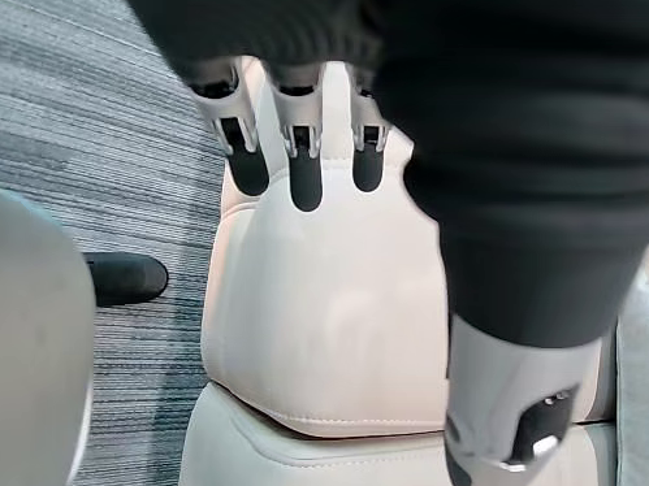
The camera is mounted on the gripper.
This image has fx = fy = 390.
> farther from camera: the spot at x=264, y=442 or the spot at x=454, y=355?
the spot at x=264, y=442
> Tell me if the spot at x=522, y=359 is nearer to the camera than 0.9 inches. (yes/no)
no
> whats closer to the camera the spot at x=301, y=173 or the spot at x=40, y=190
the spot at x=301, y=173
